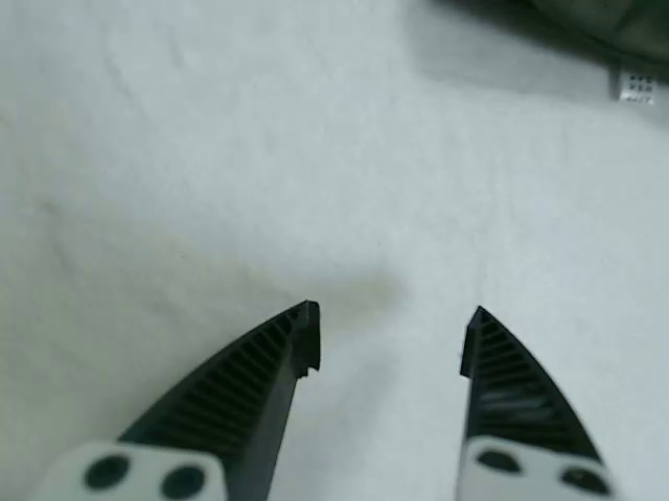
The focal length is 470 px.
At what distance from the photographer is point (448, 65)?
0.16 m

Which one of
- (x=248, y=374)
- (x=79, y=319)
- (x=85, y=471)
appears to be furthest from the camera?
(x=79, y=319)

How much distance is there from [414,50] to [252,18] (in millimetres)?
55

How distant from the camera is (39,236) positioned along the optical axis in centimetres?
13.3

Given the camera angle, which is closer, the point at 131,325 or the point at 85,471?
the point at 85,471

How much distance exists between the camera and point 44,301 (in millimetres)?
131

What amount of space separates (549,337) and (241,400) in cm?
11.0

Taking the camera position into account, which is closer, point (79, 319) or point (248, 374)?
point (248, 374)

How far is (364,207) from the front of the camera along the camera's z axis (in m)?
0.15

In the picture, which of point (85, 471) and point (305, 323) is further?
point (305, 323)

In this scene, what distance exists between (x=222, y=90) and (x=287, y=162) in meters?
0.03

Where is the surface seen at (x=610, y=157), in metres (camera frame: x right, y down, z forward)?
(0.096, -0.034, 0.171)

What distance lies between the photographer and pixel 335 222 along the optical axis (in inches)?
5.87

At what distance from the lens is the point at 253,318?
14.1 centimetres

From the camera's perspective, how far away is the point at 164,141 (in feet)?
0.47

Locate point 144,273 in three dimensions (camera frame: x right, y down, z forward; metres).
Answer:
(-0.058, 0.007, 0.137)

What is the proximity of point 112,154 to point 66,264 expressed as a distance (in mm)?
34

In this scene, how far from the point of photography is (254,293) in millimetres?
142

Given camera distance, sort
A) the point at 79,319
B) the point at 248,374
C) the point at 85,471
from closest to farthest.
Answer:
the point at 85,471
the point at 248,374
the point at 79,319

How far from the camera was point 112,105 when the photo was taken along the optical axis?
0.14 metres

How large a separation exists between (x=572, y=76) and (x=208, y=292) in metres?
0.15

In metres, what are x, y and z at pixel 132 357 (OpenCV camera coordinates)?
(-0.060, 0.030, 0.133)

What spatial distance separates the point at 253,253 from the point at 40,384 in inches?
2.64
